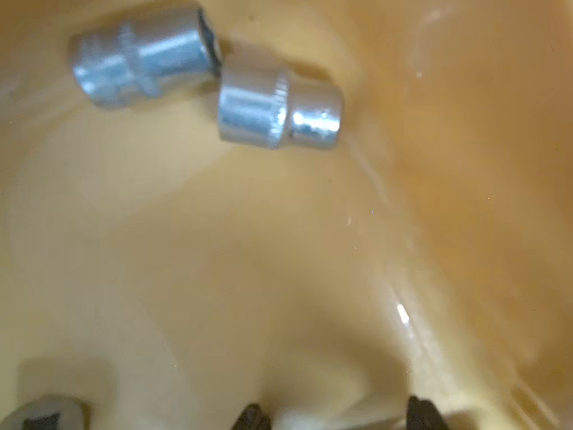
The surface at column 124, row 234 has a depth from the camera of 9.5 centimetres.
The scene depth at the surface at column 326, row 409 is 10.1 centimetres.
In camera coordinates, the surface at column 524, row 423 has a depth of 9.2 centimetres.
The 3D distance between the surface at column 326, row 409 and the surface at column 432, row 358 comes to 3.1 centimetres.
From the viewpoint of this photo, the surface at column 412, row 320 is 9.2 centimetres away.
The surface at column 84, row 318 is at a depth of 10.2 centimetres.
The surface at column 432, row 358 lies at roughly 9.4 centimetres from the camera.
